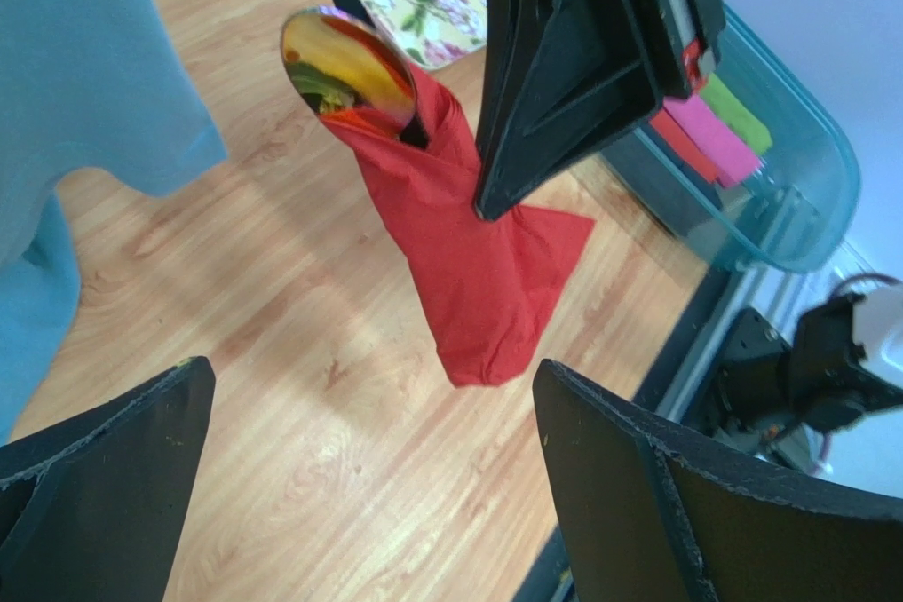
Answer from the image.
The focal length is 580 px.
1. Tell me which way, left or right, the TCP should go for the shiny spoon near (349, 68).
My answer: left.
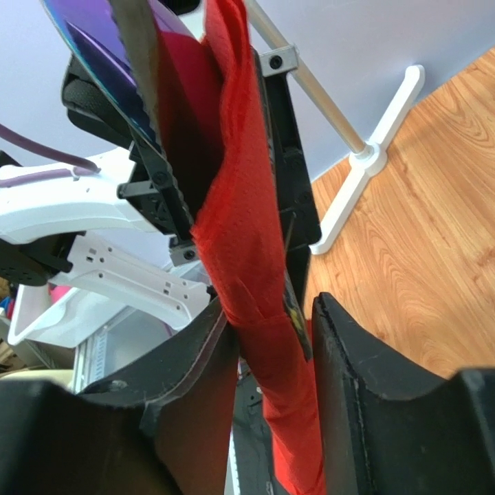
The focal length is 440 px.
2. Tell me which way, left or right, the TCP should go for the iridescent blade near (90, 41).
My answer: left.
